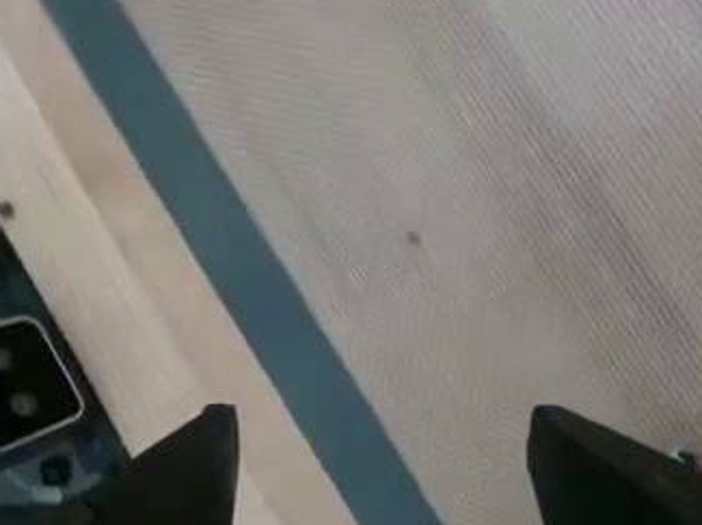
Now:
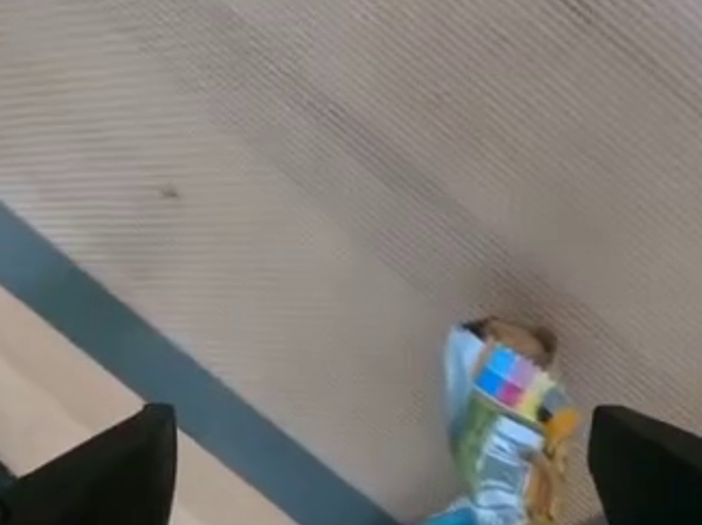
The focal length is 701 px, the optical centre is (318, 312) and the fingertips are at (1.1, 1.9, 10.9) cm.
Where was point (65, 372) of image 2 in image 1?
[226, 365]
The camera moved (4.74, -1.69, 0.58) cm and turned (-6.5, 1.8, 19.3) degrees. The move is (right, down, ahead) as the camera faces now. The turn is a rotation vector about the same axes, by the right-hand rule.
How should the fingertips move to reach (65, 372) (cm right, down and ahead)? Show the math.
Match in image 1: (226, 365)
Lens distortion: small
With the camera's turn undone = (226, 365) rotated by (6.5, -1.8, -19.3) degrees = (214, 318)
Disparity in x = 214 - 65 = 149 px
Pixels from centre = 214 - 318 = -104 px
Depth = (focal length * move right - pixels from centre * move ahead) / disparity = (701 * 4.74 - (-104) * 0.58) / 149 = (3322.74 - (-60.32)) / 149 = 3383.06 / 149 = 22.7 cm
Right of the camera = (x - centre x) * depth / focal length = (65 - 318) * 22.7 / 701 = -8.2 cm
Down from the camera = (y - centre y) * depth / focal length = (372 - 312) * 22.7 / 701 = 1.9 cm
Offset = (right, down, depth) - fingertips = (-8.2, 1.9, 22.7) - (1.1, 1.9, 10.9) = (-9.3, 0.0, 11.8) cm
Would closing now pinch that exact spot? no
